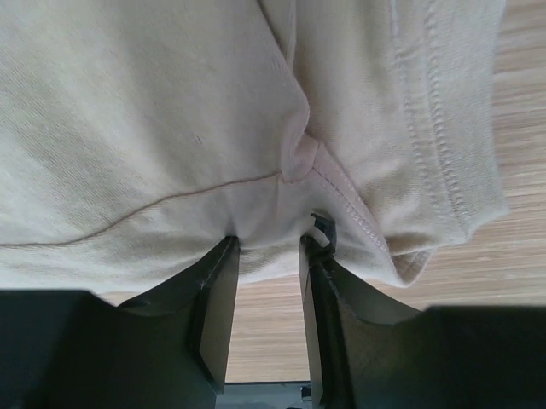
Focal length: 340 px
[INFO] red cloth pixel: Not in the image
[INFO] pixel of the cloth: (171, 128)
